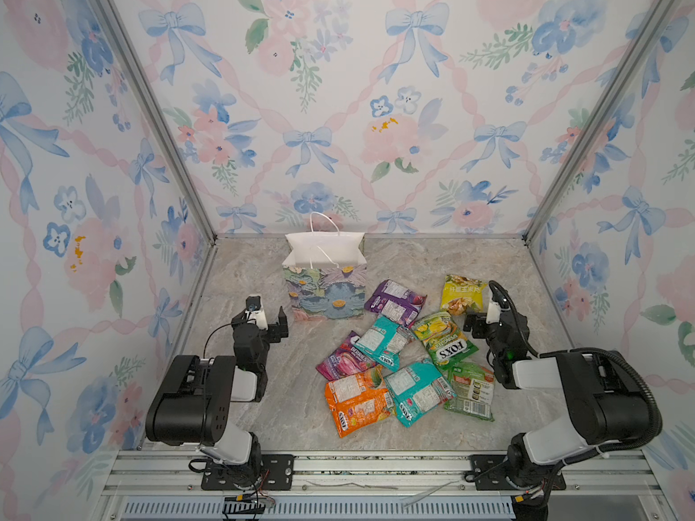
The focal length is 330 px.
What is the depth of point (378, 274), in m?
1.12
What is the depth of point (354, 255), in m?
0.85
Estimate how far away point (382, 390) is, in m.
0.84
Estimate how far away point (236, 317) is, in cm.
84.8
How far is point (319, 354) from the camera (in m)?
0.94
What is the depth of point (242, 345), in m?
0.70
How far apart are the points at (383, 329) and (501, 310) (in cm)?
33.7
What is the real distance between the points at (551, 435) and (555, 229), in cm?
76.8
